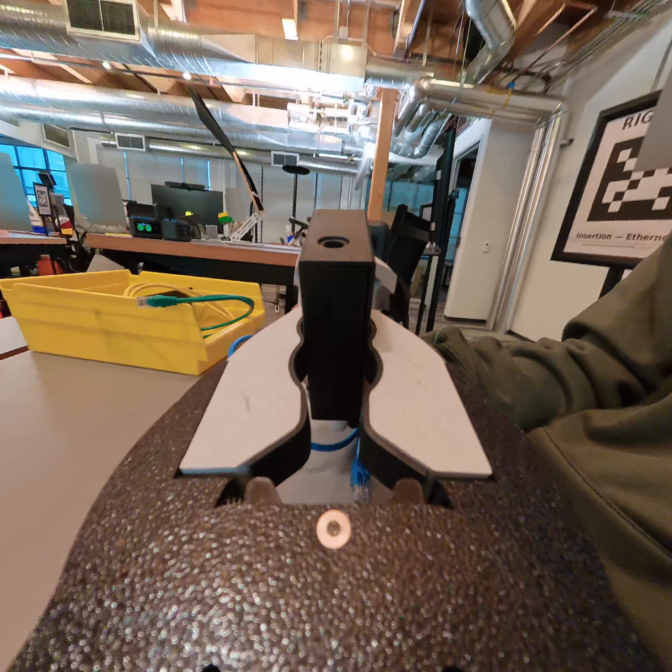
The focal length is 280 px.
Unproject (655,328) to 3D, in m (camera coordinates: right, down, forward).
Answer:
(0.273, -0.006, 0.241)

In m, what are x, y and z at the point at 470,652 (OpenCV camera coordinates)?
(0.018, 0.042, 0.037)

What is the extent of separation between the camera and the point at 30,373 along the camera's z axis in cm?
35.3

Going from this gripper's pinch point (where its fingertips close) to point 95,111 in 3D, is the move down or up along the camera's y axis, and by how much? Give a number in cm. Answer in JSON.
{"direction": "up", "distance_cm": 375.8}

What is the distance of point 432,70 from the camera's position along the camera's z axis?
300.5 cm

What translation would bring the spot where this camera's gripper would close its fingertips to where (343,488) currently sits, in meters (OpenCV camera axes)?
(0.007, 0.134, 0.085)

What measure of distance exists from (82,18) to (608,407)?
4.695 meters

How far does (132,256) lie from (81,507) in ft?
2.403

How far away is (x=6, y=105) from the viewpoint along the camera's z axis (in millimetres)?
4744

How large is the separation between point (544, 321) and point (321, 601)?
3845mm

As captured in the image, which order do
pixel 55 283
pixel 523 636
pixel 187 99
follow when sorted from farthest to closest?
pixel 187 99 → pixel 55 283 → pixel 523 636

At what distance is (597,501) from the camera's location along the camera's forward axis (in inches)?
7.39

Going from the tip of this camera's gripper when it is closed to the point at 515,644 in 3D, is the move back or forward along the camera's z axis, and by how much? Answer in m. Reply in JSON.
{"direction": "back", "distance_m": 0.105}

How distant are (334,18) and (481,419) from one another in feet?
15.708

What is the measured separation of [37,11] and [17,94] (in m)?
2.934

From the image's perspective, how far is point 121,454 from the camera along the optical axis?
24.2cm

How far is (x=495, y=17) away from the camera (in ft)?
7.232

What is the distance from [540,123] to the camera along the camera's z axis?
3192 millimetres

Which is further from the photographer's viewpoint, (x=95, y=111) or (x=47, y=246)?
(x=95, y=111)

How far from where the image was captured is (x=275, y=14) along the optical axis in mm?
3233

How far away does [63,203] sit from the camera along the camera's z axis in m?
3.163

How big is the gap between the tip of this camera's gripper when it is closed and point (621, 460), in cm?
23.1

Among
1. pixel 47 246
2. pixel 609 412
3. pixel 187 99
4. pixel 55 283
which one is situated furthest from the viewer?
pixel 187 99

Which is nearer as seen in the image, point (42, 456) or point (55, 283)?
point (42, 456)

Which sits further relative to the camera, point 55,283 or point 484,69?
point 484,69

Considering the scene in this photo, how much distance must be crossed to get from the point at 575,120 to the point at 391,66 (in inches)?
78.80

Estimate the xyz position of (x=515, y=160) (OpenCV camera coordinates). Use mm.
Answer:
(2248, -2208, 3540)
